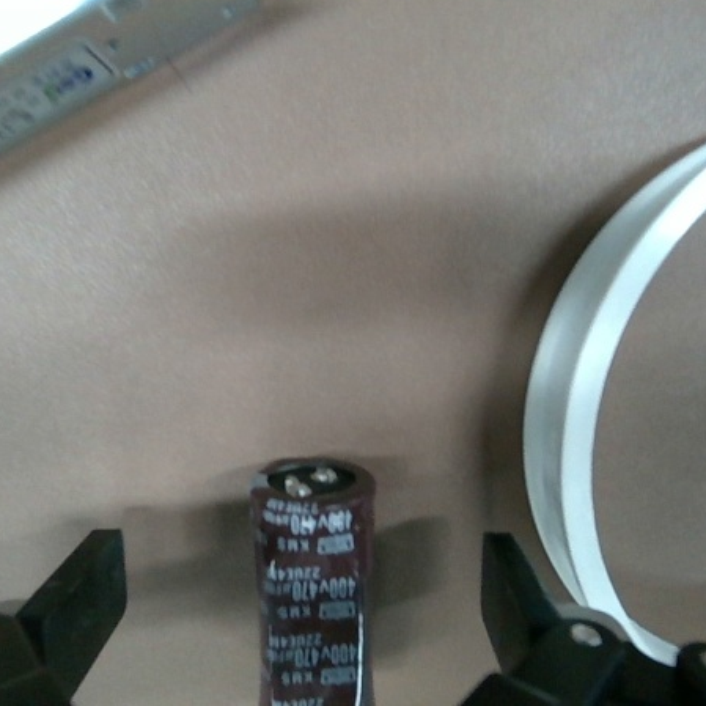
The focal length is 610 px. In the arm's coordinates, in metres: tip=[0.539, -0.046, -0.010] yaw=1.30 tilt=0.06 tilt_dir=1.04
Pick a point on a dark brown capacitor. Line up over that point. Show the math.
Dark brown capacitor: pixel (313, 580)
Spot straight below the gripper: (303, 565)
Gap right in the picture ≈ 0.003 m
Gap up in the picture ≈ 0.013 m (measured in the arm's xy plane; from this camera angle, the point appears below the landing spot)
Picture right, in the arm's axes = (cos(yaw), sin(yaw)) = (cos(1.30), sin(1.30)) = (0.267, 0.964)
Picture up, in the arm's axes = (-sin(yaw), cos(yaw)) = (-0.964, 0.267)
Move = gap right × picture right + gap up × picture up = 0.003 × (0.267, 0.964) + 0.013 × (-0.964, 0.267) = (-0.012, 0.006) m
New position = tip + move = (0.539, -0.046) + (-0.012, 0.006) = (0.527, -0.040) m
Length of the move = √((-0.012)² + 0.006²) = 0.013 m
Lined up to begin with (within 0.02 m)? 0.013 < 0.02, so yes
